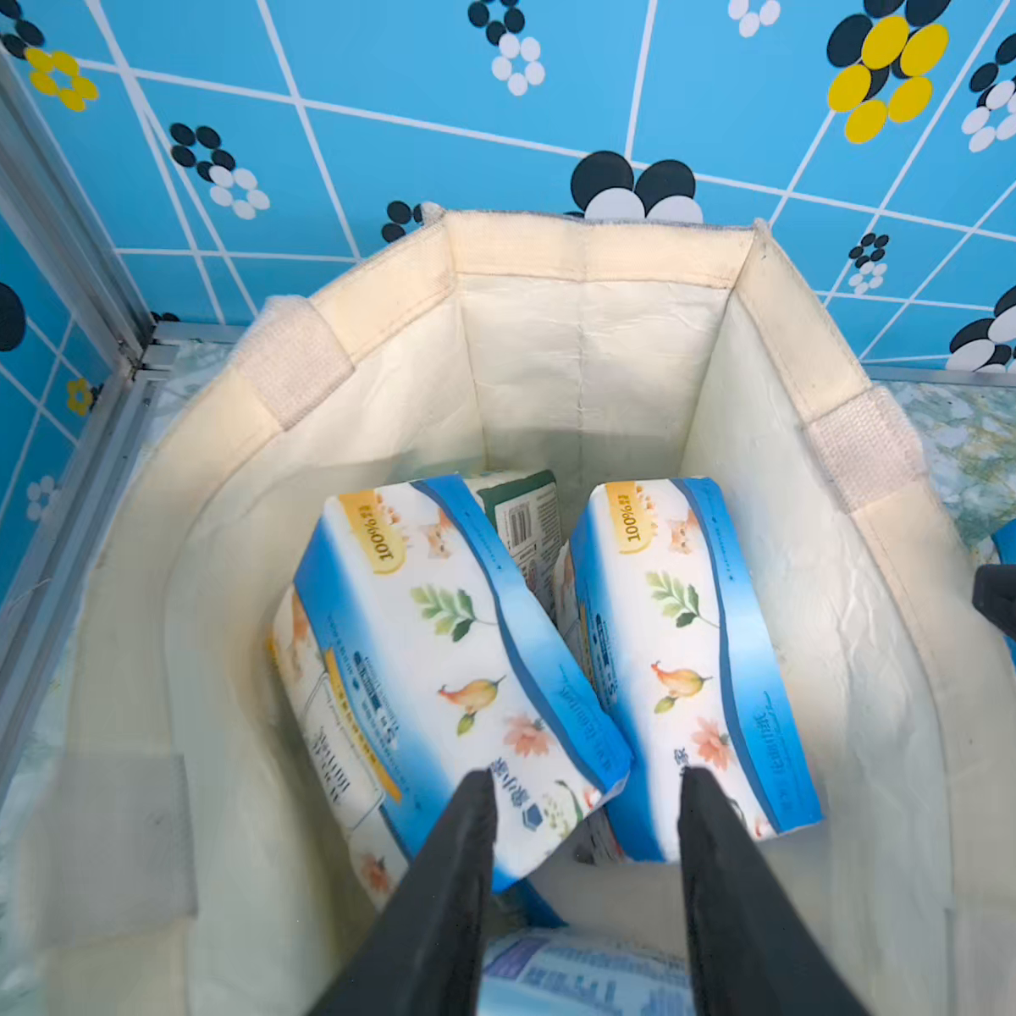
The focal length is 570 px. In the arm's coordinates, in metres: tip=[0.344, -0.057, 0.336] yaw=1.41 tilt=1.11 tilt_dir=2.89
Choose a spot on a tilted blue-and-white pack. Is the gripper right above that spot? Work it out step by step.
Tilted blue-and-white pack: pixel (441, 650)
Going straight down, the gripper lands at: (521, 851)
Offset right in the image ≈ -0.030 m
Offset up in the image ≈ 0.055 m
Image right, in the arm's axes = (cos(yaw), sin(yaw)) = (cos(1.41), sin(1.41)) = (0.160, 0.987)
Image up, in the arm's axes = (-sin(yaw), cos(yaw)) = (-0.987, 0.160)
Move = offset right * image right + offset up * image up = -0.030 * (0.160, 0.987) + 0.055 * (-0.987, 0.160) = (-0.059, -0.021) m
Target = tip + move = (0.344, -0.057) + (-0.059, -0.021) = (0.285, -0.078) m
Distance to move = sqrt((-0.059)^2 + (-0.021)^2) = 0.063 m
Lined up (within 0.02 m)? 0.063 >= 0.02, so no
